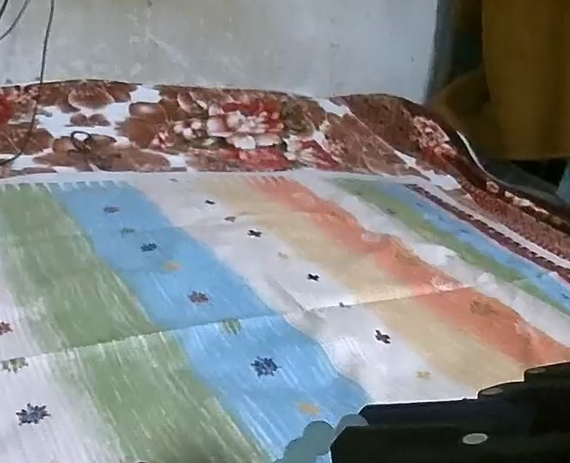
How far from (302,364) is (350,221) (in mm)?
421

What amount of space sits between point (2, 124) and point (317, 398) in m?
0.837

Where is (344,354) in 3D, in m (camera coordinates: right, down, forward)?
(0.055, 0.107, 0.474)

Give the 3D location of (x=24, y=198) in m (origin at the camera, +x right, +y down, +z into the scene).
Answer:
(-0.340, -0.056, 0.662)

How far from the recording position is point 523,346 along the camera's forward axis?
0.585 m

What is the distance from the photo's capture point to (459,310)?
62.9cm

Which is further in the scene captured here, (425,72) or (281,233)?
(425,72)

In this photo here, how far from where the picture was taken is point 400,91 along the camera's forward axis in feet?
5.339

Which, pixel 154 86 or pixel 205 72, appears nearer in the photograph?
pixel 154 86

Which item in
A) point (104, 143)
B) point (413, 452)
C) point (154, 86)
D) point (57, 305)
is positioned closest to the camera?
point (413, 452)

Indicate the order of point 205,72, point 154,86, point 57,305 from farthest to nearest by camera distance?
1. point 205,72
2. point 154,86
3. point 57,305

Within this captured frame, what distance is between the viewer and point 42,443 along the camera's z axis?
0.289 m

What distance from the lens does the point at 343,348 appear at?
0.483 m

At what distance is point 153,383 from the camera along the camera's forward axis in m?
0.376

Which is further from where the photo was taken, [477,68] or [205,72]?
[477,68]

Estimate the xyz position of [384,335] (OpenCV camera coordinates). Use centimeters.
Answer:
(10.0, 9.8, 52.4)

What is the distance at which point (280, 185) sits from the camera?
0.928 m

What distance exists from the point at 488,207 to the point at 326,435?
1.113m

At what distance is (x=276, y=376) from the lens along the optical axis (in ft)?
1.380

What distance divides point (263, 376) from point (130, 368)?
0.347ft

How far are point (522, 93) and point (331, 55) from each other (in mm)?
518

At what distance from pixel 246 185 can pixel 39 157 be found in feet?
1.154

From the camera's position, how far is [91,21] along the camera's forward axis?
1.080 metres
